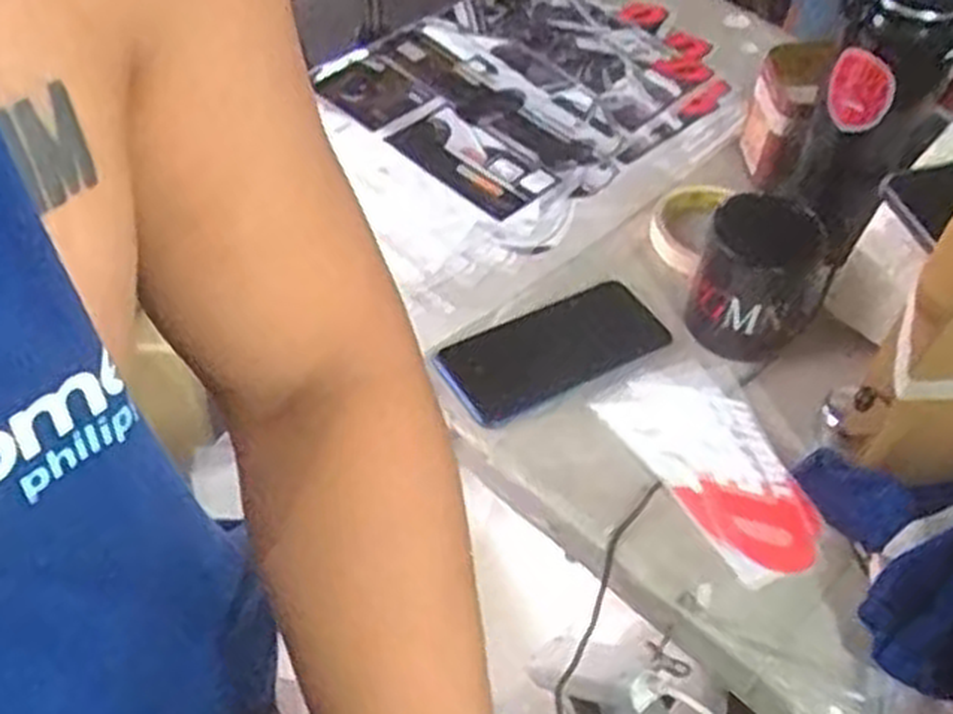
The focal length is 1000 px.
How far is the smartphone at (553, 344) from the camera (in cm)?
73.2
